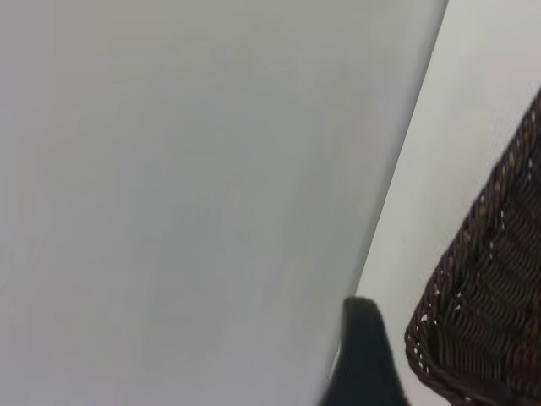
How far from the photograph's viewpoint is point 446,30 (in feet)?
2.312

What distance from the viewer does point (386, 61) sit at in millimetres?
657

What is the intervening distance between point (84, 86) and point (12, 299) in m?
0.209

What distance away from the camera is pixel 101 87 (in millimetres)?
475

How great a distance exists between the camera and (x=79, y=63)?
1.510 ft

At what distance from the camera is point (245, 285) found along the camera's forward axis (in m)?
0.630

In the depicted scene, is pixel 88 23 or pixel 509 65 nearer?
pixel 88 23

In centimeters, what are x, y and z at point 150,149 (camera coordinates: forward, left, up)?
(51.7, 12.5, 6.0)

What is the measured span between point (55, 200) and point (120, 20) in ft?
0.569

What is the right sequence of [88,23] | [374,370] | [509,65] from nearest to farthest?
[374,370] < [88,23] < [509,65]

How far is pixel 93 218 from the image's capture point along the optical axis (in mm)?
503

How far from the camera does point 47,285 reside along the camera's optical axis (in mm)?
498

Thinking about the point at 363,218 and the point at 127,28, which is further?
the point at 363,218

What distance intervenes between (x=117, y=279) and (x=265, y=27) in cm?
30.7

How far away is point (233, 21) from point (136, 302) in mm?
310

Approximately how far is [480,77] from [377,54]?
0.133 metres

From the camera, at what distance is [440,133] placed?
2.229ft

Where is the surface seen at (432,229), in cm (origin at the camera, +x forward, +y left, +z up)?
(66.3, -19.9, -2.6)

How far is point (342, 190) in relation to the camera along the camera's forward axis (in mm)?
678

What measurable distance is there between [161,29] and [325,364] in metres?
0.505

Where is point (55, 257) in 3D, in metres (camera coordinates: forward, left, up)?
(0.494, 0.209, -0.046)

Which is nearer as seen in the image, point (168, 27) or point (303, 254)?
point (168, 27)

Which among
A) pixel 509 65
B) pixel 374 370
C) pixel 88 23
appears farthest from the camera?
pixel 509 65
